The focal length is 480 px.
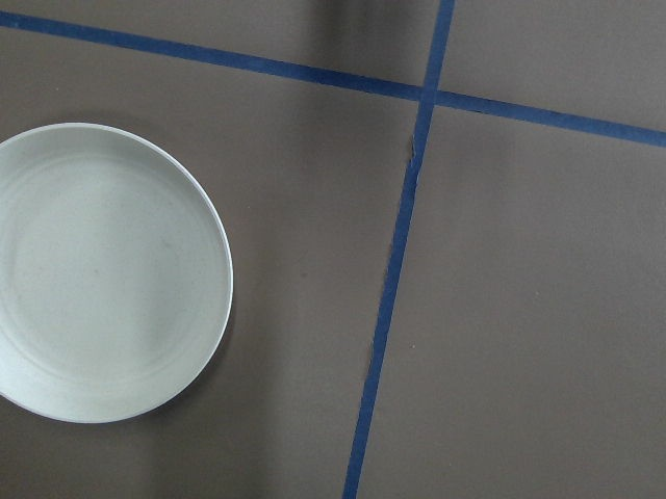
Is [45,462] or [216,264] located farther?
[45,462]

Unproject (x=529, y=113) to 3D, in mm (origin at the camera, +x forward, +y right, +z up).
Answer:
(332, 134, 93)

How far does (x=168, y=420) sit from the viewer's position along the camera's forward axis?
1.187 feet

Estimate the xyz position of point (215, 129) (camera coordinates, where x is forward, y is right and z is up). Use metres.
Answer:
(0.339, -0.083, 0.084)

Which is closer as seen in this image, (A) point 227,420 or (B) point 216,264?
(B) point 216,264

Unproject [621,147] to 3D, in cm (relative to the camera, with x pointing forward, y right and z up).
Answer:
(33.4, 20.0, 7.0)

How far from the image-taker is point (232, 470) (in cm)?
36.1

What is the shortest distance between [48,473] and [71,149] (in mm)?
247

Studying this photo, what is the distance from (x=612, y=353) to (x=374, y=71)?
0.868 ft

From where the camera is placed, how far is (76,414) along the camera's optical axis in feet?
1.117

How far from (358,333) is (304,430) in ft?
0.277

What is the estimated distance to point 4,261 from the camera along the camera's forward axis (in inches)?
13.43

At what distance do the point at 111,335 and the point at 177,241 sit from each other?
8.5cm

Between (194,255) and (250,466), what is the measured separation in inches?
6.45

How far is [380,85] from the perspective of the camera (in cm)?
33.2

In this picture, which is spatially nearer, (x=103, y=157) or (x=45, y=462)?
(x=103, y=157)

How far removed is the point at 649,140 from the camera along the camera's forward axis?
333mm

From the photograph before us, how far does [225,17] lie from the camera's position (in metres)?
0.330

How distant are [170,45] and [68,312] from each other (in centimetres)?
20.4

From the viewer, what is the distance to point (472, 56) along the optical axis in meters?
0.330

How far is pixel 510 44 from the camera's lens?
0.328 m
